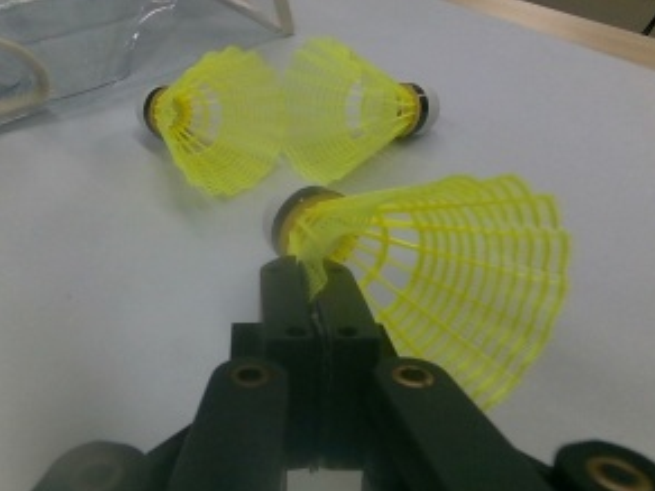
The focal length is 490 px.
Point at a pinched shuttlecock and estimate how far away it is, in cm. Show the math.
Pixel: (214, 115)
Edges: (173, 161), (277, 82)
Size in pixels = √((277 - 173)² + (161 - 82)²) = 131 px
Actual size ≈ 6.2 cm
Distance from the camera = focal length × actual size / size in pixels = 490 × 6.2 / 131 = 23.2 cm
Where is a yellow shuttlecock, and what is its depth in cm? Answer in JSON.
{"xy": [465, 299], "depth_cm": 16.3}
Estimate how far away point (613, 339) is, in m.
0.172
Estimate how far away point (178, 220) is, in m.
0.225
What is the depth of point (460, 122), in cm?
26.9
